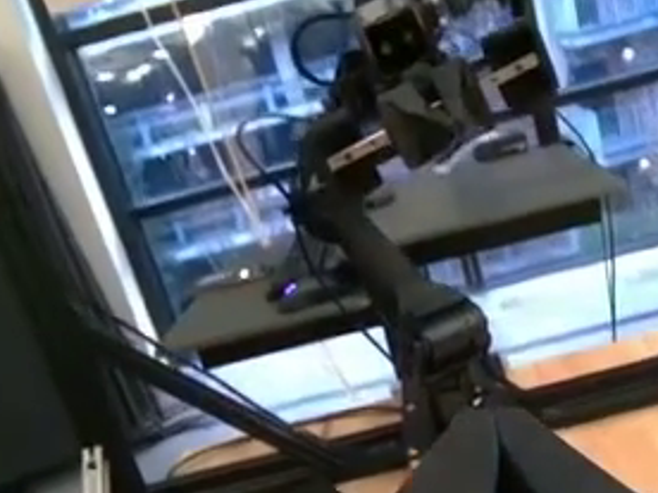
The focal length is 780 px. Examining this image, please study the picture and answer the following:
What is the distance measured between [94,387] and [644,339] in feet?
2.017

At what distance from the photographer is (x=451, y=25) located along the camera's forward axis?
0.588 metres

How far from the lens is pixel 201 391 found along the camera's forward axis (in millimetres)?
775

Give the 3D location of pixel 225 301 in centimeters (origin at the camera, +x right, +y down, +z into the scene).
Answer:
(-17.8, 9.9, 139.6)

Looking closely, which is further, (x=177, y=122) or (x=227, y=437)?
(x=177, y=122)

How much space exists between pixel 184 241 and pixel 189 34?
928 millimetres

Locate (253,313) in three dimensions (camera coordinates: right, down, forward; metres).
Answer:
(-0.117, 0.110, 1.276)

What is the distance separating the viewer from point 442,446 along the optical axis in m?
0.088

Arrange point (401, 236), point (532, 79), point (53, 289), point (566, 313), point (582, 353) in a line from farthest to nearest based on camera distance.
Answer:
point (566, 313)
point (401, 236)
point (582, 353)
point (53, 289)
point (532, 79)

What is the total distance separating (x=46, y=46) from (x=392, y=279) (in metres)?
3.117

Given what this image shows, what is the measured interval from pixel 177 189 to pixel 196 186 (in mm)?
91

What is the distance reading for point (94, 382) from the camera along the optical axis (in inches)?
31.34

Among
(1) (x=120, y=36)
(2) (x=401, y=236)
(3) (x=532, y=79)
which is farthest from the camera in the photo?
(1) (x=120, y=36)

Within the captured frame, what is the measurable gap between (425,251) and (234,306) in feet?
1.234

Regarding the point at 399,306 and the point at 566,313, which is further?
the point at 566,313

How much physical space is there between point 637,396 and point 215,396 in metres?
0.431

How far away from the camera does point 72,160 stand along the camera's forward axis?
3343mm

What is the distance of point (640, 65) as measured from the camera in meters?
3.408

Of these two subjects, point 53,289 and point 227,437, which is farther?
point 227,437

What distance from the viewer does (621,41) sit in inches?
133.88

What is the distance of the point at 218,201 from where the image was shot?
12.155ft

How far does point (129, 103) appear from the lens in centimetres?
366.0

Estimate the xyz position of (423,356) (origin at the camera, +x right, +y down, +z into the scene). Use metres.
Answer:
(0.093, 0.107, 0.743)
